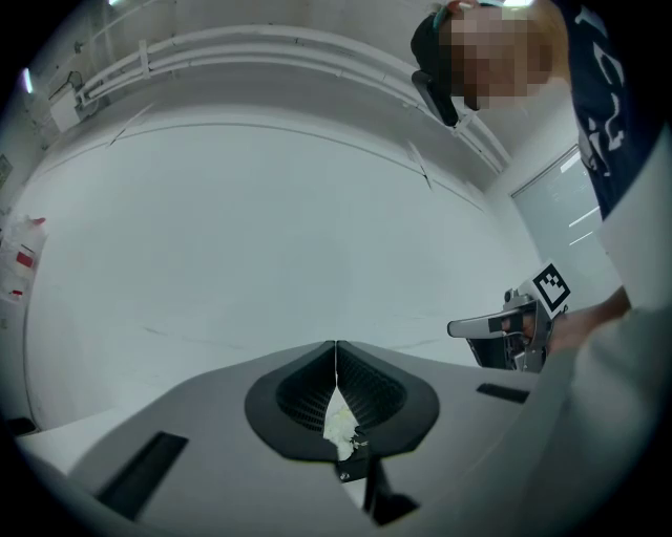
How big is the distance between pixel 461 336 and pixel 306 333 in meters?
0.370

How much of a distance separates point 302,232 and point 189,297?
1.351 ft

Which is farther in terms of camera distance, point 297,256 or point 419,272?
point 419,272

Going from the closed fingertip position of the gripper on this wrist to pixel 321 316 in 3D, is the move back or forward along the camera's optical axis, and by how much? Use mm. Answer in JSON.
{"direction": "forward", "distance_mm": 345}

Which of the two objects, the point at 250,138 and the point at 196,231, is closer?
the point at 196,231

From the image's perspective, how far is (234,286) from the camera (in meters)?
0.410

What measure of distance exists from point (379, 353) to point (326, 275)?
423 millimetres

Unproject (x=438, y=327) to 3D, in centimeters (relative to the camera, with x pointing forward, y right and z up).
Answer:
(56.2, 42.4, -25.6)

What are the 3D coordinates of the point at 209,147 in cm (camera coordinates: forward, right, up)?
(55.4, -63.0, 59.5)

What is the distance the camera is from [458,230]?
885mm

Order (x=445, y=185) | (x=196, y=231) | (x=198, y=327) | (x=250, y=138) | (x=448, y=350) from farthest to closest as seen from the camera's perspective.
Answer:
(x=445, y=185), (x=250, y=138), (x=448, y=350), (x=196, y=231), (x=198, y=327)

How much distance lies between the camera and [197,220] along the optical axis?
0.436 metres

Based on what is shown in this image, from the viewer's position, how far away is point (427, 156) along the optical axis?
1.272m

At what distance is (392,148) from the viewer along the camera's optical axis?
1044mm

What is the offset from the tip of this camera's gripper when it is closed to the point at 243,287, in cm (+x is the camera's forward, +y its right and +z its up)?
(30.7, -27.3, -1.0)

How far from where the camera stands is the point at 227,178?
52.4cm

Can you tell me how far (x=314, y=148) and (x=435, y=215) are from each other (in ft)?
2.615

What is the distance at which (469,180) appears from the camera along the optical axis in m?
1.514

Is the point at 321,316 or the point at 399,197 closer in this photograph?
the point at 321,316

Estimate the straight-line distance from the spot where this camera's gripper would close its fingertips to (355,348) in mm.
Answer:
14

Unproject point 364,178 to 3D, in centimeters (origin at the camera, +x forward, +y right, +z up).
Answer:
(75.4, 15.3, 45.3)

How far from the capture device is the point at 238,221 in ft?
1.575

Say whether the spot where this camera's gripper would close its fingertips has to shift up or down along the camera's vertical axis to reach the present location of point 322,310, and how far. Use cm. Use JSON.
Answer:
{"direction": "down", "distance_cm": 8.2}

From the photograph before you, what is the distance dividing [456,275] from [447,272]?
7.3cm

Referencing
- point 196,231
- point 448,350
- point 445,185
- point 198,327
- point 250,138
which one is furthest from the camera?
point 445,185

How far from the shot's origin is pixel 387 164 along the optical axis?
895 mm

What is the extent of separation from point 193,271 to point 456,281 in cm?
109.1
